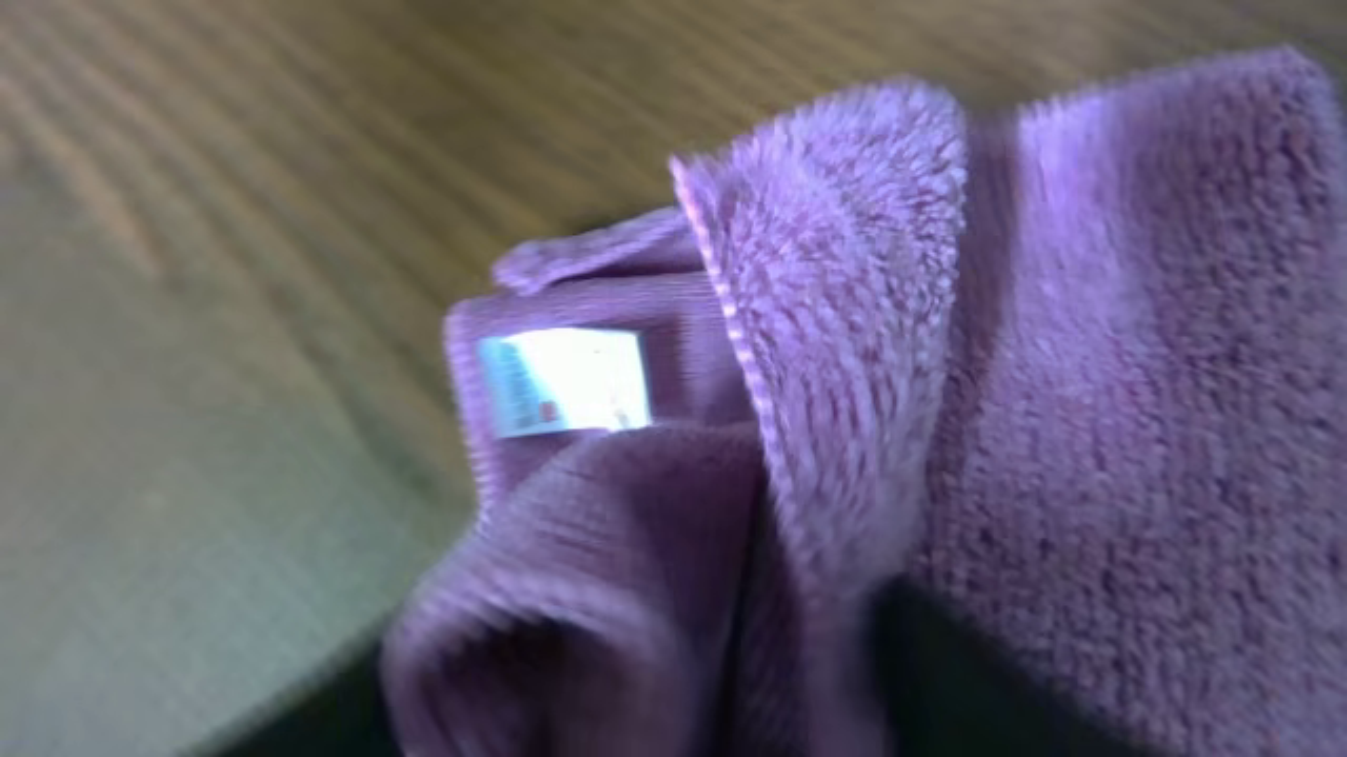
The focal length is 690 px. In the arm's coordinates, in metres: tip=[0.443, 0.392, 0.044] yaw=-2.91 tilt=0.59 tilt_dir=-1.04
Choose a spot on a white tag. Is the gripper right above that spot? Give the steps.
White tag: pixel (563, 371)
Where the gripper would land: (712, 572)
Error right in the picture ≈ -0.026 m
Error up in the picture ≈ 0.040 m
Picture right, in the arm's axes = (cos(yaw), sin(yaw)) = (cos(-2.91), sin(-2.91)) = (-0.973, -0.230)
Picture up, in the arm's axes = (-sin(yaw), cos(yaw)) = (0.230, -0.973)
Move = error right × picture right + error up × picture up = -0.026 × (-0.973, -0.230) + 0.040 × (0.230, -0.973) = (0.034, -0.033) m
Target = tip + move = (0.443, 0.392) + (0.034, -0.033) = (0.477, 0.359) m
Distance to move = √(0.034² + (-0.033)²) = 0.047 m
Lined up (within 0.02 m)? 0.047 ≥ 0.02, so no
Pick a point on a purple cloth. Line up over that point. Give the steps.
Purple cloth: pixel (990, 322)
Where the gripper would land: (712, 572)
Error right in the picture ≈ 0.052 m
Error up in the picture ≈ 0.048 m
Picture right, in the arm's axes = (cos(yaw), sin(yaw)) = (cos(-2.91), sin(-2.91)) = (-0.973, -0.230)
Picture up, in the arm's axes = (-sin(yaw), cos(yaw)) = (0.230, -0.973)
Move = error right × picture right + error up × picture up = 0.052 × (-0.973, -0.230) + 0.048 × (0.230, -0.973) = (-0.040, -0.059) m
Target = tip + move = (0.443, 0.392) + (-0.040, -0.059) = (0.403, 0.333) m
Distance to move = √((-0.040)² + (-0.059)²) = 0.071 m
Lined up before the move (within 0.02 m)? 0.071 ≥ 0.02, so no
